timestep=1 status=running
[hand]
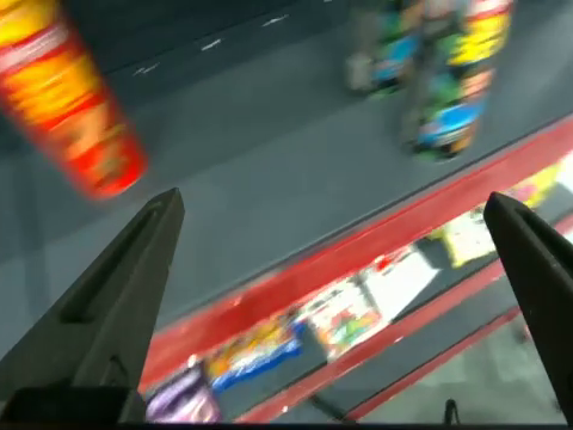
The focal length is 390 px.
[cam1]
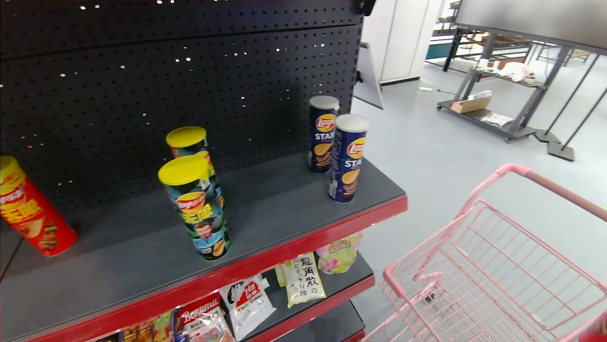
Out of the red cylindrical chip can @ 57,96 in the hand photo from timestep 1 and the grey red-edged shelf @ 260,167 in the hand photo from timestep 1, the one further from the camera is the grey red-edged shelf.
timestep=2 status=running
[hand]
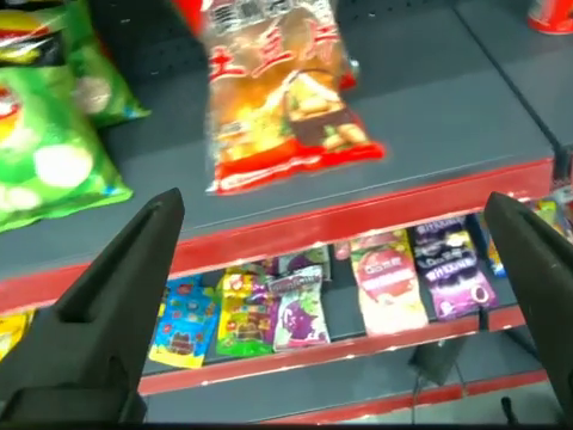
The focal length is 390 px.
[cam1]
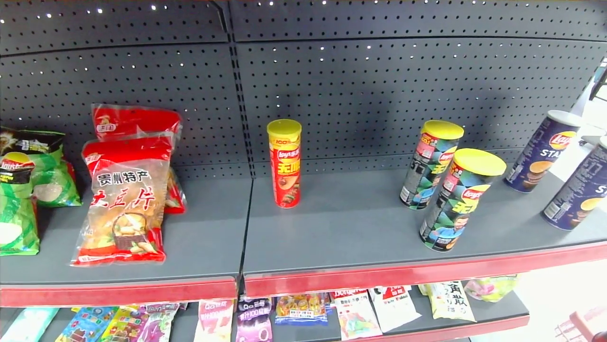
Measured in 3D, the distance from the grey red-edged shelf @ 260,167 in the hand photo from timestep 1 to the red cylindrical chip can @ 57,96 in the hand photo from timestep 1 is 0.19 metres.
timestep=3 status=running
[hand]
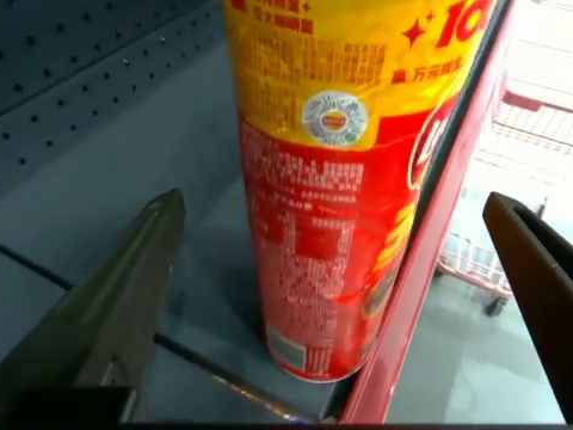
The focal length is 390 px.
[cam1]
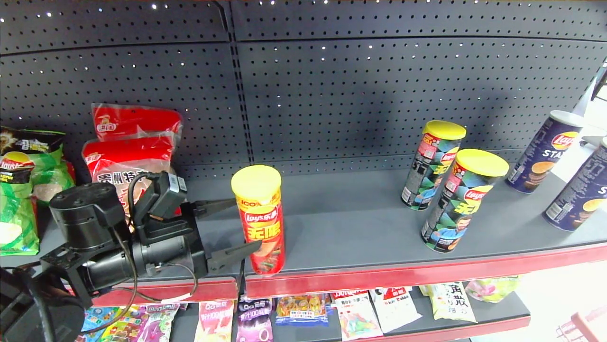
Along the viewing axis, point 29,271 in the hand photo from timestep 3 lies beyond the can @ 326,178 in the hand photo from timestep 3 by 0.17 metres.
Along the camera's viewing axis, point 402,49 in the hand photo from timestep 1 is 0.40 metres out.
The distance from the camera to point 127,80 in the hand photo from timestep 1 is 0.48 metres.
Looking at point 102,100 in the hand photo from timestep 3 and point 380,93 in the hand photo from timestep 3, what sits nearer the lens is point 380,93 in the hand photo from timestep 3.
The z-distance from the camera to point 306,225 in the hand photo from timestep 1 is 0.37 metres.
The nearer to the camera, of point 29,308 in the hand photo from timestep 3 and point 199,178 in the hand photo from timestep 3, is point 29,308 in the hand photo from timestep 3.
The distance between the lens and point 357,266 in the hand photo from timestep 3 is 0.14 metres.
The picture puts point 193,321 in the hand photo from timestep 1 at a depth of 0.33 metres.
